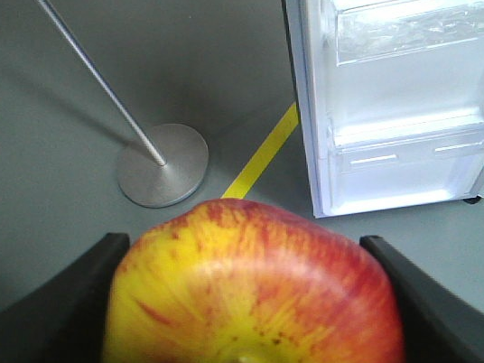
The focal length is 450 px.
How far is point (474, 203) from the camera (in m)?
1.102
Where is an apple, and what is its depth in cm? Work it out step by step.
Pixel: (238, 293)
Opposite edges: (111, 292), (392, 292)
Apparent size = 392 - 111 = 281 px
True size ≈ 5.9 cm
Distance = focal length * true size / apparent size = 450 * 5.9 / 281 = 9.4 cm
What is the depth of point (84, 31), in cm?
175.9
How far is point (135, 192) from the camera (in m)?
1.270
